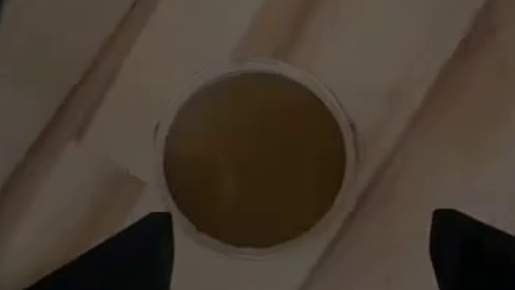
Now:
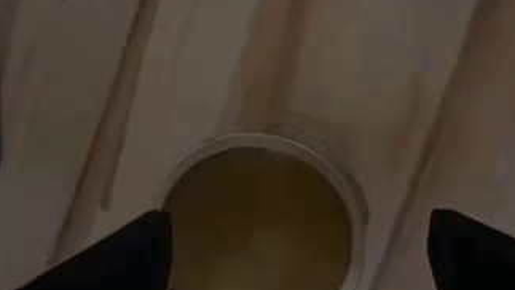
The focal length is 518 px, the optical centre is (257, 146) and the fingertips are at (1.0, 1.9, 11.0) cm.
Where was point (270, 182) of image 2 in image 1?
[281, 111]
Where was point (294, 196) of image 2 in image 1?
[299, 129]
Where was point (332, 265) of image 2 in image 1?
[318, 199]
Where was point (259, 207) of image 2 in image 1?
[264, 132]
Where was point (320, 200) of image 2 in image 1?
[323, 138]
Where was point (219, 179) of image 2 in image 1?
[228, 100]
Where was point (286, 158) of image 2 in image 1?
[302, 89]
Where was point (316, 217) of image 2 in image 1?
[315, 152]
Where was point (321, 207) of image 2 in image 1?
[322, 145]
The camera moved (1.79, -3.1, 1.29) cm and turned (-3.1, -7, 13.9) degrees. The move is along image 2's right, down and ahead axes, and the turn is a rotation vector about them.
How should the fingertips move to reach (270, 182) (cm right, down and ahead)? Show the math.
Same point in image 1: (281, 111)
Lens distortion: small
With the camera's turn undone = (281, 111) rotated by (3.1, 7, -13.9) degrees = (332, 70)
Parallax in y = 70 - 182 = -112 px
Pixels from centre = 70 - 146 = -76 px
Depth = (focal length × move down - pixels from centre × move ahead) / parallax = (518 × (-3.1) - (-76) × 1.29) / (-112) = (-1605.8 - (-98.04)) / (-112) = -1507.76 / (-112) = 13.5 cm
Right of the camera = (x - centre x) × depth / focal length = (270 - 257) × 13.5 / 518 = 0.3 cm
Down from the camera = (y - centre y) × depth / focal length = (182 - 146) × 13.5 / 518 = 0.9 cm
From the fingertips = (right, down, depth) - fingertips = (0.3, 0.9, 13.5) - (1.0, 1.9, 11.0) = (-0.7, -1.0, 2.5) cm
Between the fingers? no
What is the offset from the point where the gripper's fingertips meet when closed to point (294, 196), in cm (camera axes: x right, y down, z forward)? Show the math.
Same point in image 1: (299, 129)
Lens distortion: small
With the camera's turn undone = (299, 129) rotated by (3.1, 7, -13.9) degrees = (354, 83)
Parallax in y = 83 - 196 = -113 px
Pixels from centre = 83 - 146 = -63 px
Depth = (focal length × move down - pixels from centre × move ahead) / parallax = (518 × (-3.1) - (-63) × 1.29) / (-113) = (-1605.8 - (-81.27)) / (-113) = -1524.53 / (-113) = 13.5 cm
Right of the camera = (x - centre x) × depth / focal length = (294 - 257) × 13.5 / 518 = 1.0 cm
Down from the camera = (y - centre y) × depth / focal length = (196 - 146) × 13.5 / 518 = 1.3 cm
From the fingertips = (right, down, depth) - fingertips = (1.0, 1.3, 13.5) - (1.0, 1.9, 11.0) = (0.0, -0.6, 2.5) cm
Between the fingers? no
